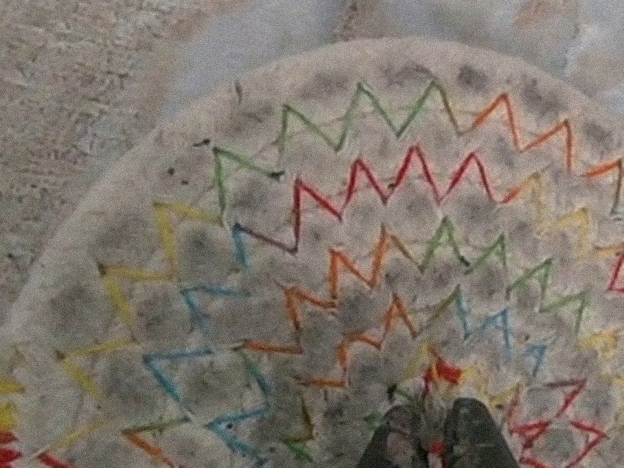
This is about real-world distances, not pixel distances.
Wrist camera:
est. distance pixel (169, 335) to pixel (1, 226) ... 2 cm.
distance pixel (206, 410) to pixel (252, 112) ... 3 cm.
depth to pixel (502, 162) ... 11 cm.
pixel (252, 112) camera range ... 10 cm.
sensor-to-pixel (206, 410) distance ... 9 cm.
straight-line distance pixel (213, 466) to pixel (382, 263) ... 3 cm.
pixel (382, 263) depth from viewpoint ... 10 cm.
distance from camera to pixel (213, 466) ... 9 cm.
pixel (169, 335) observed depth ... 9 cm.
